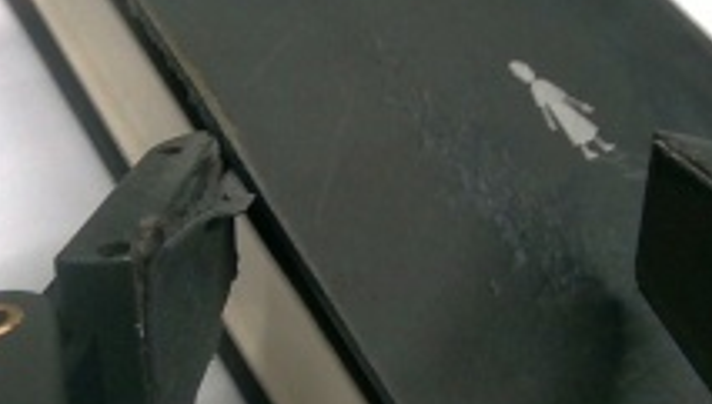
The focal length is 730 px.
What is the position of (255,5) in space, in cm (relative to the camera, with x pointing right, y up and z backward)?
(-1.6, 3.1, -11.1)

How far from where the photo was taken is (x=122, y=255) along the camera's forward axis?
67 mm

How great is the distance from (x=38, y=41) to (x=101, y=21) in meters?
0.047

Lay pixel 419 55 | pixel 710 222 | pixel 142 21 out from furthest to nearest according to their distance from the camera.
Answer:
1. pixel 419 55
2. pixel 142 21
3. pixel 710 222

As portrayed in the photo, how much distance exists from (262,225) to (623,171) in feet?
0.219

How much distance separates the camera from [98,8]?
0.114m

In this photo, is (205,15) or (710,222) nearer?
(710,222)

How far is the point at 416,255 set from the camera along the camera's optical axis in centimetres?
9.2

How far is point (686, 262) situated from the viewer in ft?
0.276

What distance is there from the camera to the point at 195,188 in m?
0.081

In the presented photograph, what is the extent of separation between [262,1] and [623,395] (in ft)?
0.251

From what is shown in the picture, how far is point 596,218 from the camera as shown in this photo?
110 millimetres

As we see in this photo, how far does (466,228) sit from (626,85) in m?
0.073

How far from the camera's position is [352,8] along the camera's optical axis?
0.124m

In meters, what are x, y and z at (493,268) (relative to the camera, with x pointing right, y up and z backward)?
(0.018, -0.009, -0.096)

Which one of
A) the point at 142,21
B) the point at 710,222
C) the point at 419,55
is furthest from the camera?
the point at 419,55

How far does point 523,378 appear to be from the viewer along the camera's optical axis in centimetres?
8.7

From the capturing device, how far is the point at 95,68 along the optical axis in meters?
0.123

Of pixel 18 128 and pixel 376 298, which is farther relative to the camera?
pixel 18 128

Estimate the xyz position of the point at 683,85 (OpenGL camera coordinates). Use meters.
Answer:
(0.074, 0.027, -0.161)

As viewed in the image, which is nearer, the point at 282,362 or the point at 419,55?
the point at 282,362

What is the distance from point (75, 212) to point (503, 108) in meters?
0.080

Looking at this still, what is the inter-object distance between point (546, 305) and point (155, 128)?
61 millimetres
